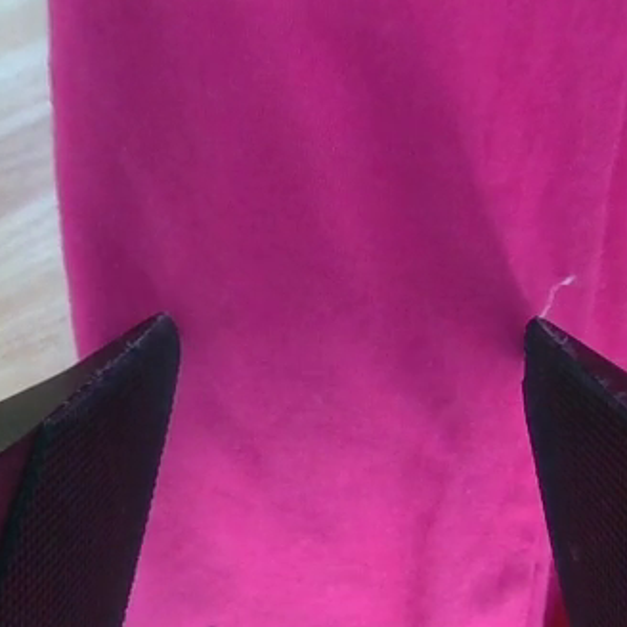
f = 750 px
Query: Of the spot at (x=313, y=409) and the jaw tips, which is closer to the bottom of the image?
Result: The spot at (x=313, y=409)
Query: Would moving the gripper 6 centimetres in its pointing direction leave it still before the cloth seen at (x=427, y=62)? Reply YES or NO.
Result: NO
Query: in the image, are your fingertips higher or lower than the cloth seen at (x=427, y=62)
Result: Lower
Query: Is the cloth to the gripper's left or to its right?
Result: Right
